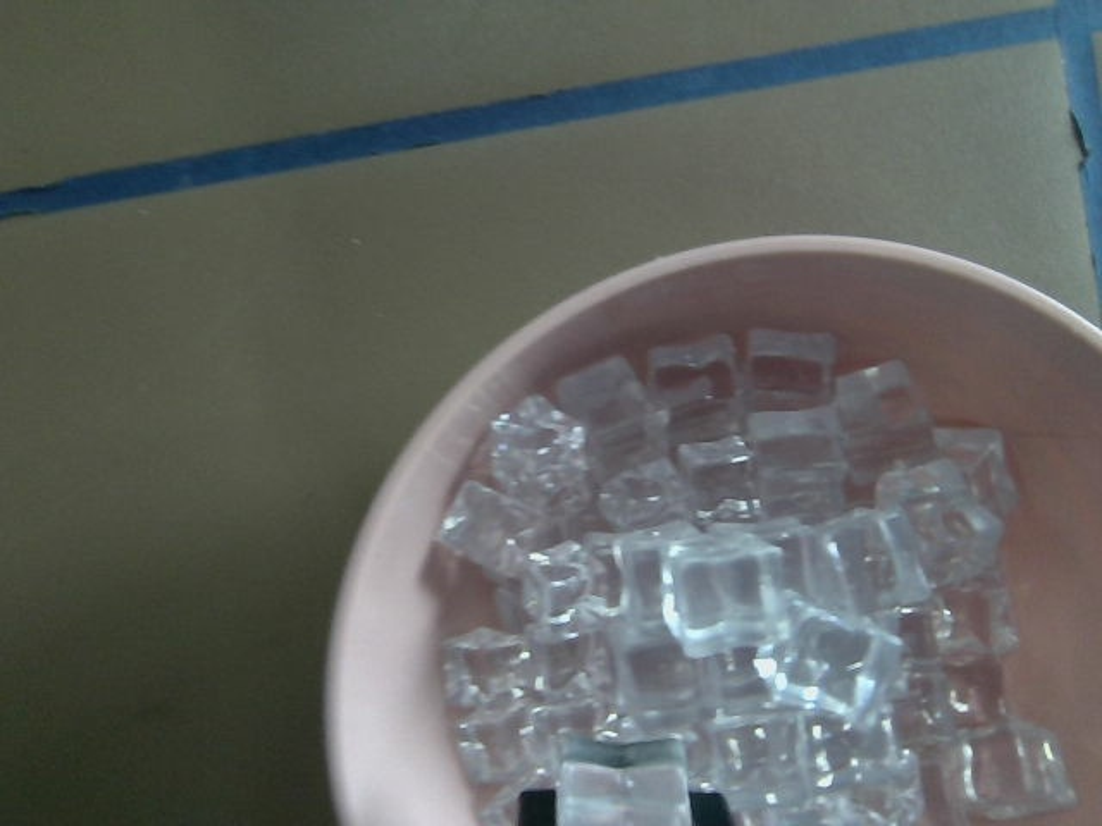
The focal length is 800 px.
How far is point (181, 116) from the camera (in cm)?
25.8
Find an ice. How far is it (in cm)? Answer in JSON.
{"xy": [789, 370], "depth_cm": 21.2}
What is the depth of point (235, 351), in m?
0.262
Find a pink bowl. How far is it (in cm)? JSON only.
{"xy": [1001, 357], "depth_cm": 18.5}
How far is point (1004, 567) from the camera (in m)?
0.223
